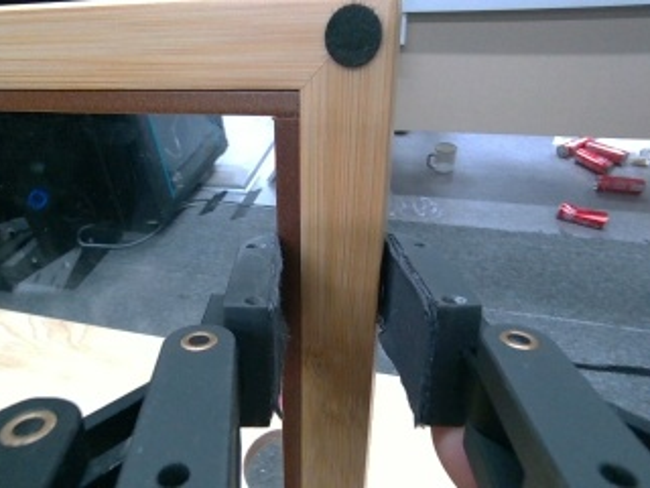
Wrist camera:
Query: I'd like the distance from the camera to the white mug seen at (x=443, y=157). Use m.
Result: 1.86 m
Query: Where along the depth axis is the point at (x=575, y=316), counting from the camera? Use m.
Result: 1.24 m
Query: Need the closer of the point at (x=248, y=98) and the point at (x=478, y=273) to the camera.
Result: the point at (x=248, y=98)
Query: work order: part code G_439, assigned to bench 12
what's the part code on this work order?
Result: the part code is G_439.
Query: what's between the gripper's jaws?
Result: the upright side of a wooden frame is between the jaws.
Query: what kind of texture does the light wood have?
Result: it has fine, straight grain lines running along its length.
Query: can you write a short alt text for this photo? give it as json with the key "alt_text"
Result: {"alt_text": "a dark two-jawed gripper around the side of a wooden frame, with a mug and red cans on a grey surface behind"}
